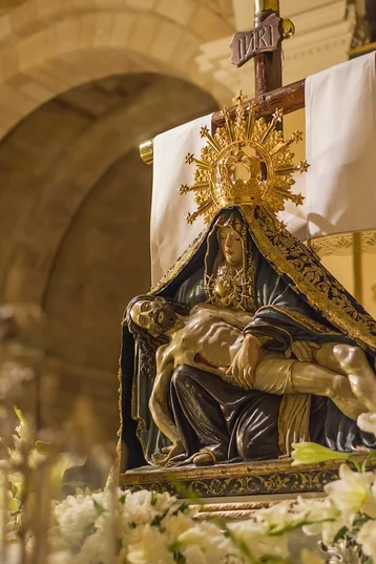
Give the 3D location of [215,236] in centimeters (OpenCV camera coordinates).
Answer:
(8, -13, 574)

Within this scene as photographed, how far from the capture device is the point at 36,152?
1343 centimetres

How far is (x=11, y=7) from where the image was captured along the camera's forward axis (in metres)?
11.8

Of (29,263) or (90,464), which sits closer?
(90,464)

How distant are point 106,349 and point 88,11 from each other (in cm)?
435

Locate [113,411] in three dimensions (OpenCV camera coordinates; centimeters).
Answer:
(-54, 95, 1502)

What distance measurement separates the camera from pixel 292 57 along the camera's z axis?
8971 mm

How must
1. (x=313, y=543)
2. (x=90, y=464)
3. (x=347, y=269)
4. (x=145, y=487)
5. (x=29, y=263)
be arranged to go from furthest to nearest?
(x=29, y=263) > (x=347, y=269) > (x=145, y=487) > (x=313, y=543) > (x=90, y=464)

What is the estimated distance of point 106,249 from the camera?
1514 centimetres

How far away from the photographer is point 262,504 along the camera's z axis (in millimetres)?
4809

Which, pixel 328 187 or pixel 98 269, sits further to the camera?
pixel 98 269

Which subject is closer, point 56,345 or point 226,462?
point 226,462

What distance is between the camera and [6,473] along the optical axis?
2.55 meters

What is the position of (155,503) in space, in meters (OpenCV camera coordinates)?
(-0.06, 0.44, 4.06)

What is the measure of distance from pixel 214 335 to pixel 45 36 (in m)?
6.27

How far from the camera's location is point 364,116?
605 centimetres

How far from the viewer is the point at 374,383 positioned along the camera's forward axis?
4.85 m

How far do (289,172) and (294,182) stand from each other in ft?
0.18

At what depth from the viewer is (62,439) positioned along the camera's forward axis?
240 cm

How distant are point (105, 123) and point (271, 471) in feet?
30.0

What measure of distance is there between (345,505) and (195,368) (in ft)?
7.05

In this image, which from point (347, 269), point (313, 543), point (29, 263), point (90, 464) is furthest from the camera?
point (29, 263)

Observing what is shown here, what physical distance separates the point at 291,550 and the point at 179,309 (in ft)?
4.43
